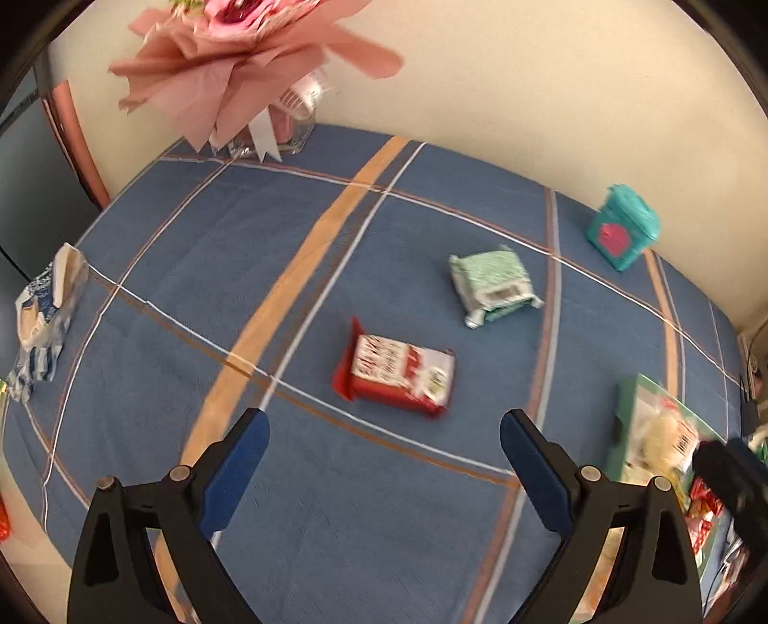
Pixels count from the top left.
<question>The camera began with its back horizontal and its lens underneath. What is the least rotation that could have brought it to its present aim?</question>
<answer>30°</answer>
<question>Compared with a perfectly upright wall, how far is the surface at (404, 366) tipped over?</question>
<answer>89°</answer>
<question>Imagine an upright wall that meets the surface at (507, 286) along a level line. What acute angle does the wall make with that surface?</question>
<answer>85°</answer>
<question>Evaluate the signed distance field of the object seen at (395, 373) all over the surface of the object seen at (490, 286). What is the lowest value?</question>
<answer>4.3cm</answer>
